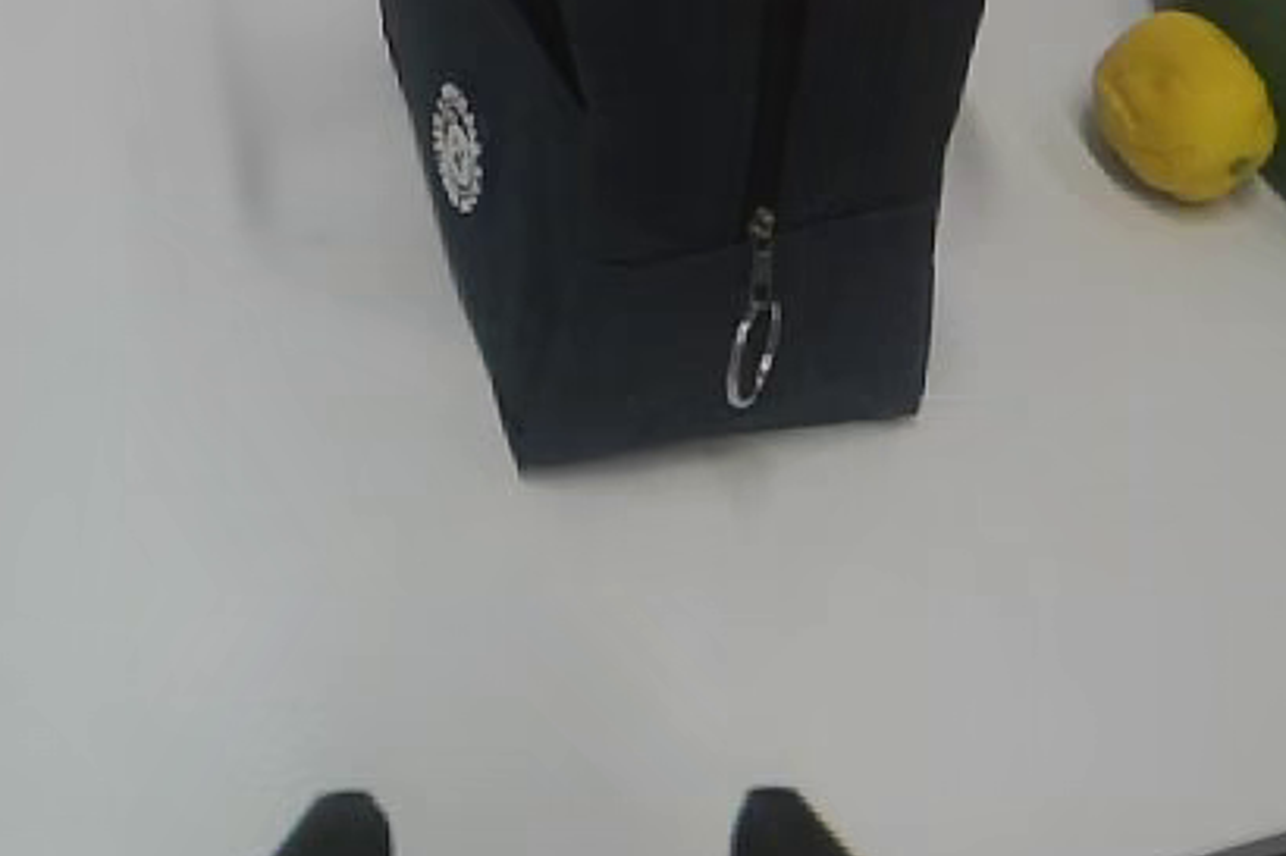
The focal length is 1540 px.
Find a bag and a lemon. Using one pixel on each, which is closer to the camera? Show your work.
Bag: at (685, 105), depth ≈ 32.7 cm
Lemon: at (1184, 101), depth ≈ 47.2 cm
Depths: 32.7 < 47.2
Closer: bag
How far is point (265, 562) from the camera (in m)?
0.400
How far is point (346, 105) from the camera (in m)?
0.510
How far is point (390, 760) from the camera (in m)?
0.367
